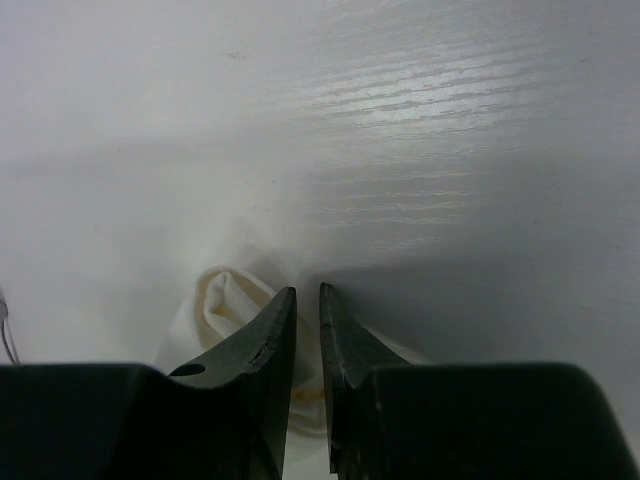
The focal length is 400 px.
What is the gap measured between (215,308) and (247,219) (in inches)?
1.50

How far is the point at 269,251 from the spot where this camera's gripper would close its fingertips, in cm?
2.6

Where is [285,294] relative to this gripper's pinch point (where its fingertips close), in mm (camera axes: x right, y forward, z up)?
(-7, -18, 2)

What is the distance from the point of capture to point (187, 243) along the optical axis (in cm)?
19.4

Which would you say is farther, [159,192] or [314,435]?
[159,192]

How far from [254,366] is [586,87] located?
92mm

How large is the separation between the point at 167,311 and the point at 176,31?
15.1cm

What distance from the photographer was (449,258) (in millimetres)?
119

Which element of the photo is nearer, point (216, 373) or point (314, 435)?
point (216, 373)

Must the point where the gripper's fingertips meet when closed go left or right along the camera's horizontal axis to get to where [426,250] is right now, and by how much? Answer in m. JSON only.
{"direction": "right", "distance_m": 0.037}

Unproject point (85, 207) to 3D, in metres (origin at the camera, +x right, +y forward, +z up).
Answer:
(-0.148, 0.245, 0.022)

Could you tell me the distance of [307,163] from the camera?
5.35 inches

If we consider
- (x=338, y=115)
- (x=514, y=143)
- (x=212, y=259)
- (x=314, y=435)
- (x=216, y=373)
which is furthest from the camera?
(x=212, y=259)

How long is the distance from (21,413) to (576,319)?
11.7 centimetres

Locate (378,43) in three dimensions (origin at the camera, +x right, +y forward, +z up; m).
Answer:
(0.016, 0.108, 0.055)

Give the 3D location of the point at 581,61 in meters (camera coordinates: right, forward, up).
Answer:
(0.056, 0.085, 0.039)

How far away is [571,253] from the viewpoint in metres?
0.099

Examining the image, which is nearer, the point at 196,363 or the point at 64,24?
the point at 196,363

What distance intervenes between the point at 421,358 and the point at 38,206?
29.4 centimetres

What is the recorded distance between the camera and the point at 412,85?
10.7 cm

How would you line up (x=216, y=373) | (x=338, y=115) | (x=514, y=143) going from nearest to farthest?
(x=216, y=373), (x=514, y=143), (x=338, y=115)

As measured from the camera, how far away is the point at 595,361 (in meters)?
0.105

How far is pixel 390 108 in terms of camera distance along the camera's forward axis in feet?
0.369

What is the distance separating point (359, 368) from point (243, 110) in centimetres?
10.7

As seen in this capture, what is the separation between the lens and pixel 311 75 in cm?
12.3

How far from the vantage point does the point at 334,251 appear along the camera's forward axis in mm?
143

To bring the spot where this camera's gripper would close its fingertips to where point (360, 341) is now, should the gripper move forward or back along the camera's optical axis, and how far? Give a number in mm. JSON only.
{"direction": "back", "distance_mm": 58}
